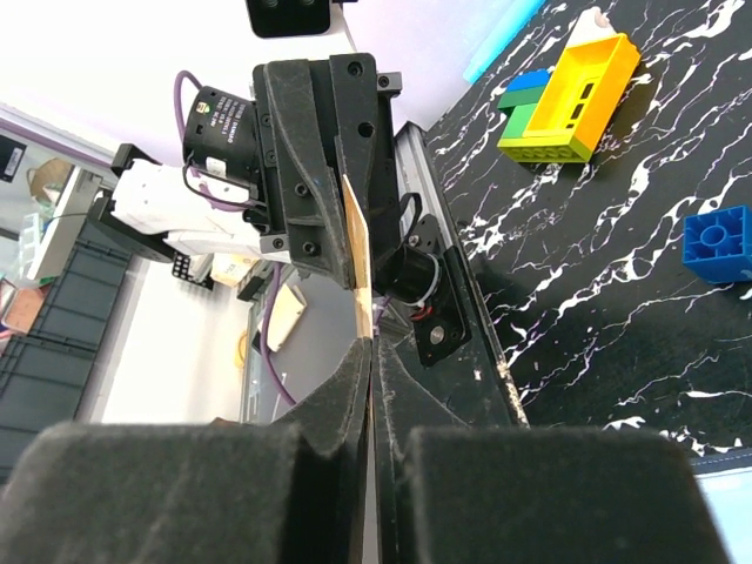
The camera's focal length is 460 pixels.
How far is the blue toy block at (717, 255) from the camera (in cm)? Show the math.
True span ≈ 4.7 cm
Endpoints: (717, 210), (717, 283)
Apparent span = 283 − 210 = 73 px
Depth = focal length × true span ÷ apparent span = 460 × 4.7 ÷ 73 = 29.6 cm
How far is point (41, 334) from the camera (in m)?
2.14
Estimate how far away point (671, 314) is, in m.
0.32
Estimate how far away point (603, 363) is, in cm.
34.3
